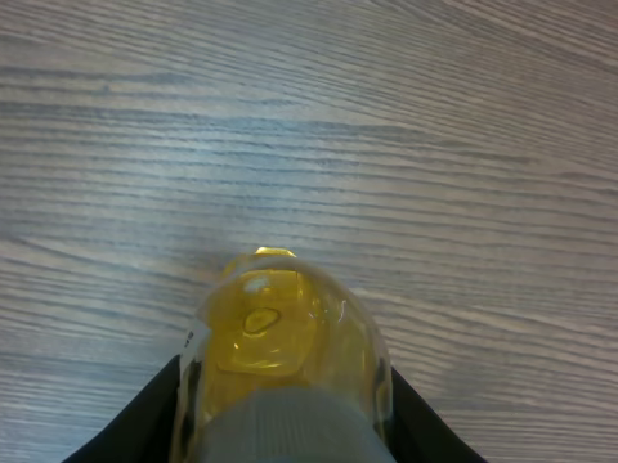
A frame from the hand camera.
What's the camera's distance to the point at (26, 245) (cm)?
24.6 cm
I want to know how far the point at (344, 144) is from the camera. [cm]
29.6 cm
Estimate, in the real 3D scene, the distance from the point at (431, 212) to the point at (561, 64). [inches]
6.3 in
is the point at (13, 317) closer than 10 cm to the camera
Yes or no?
no
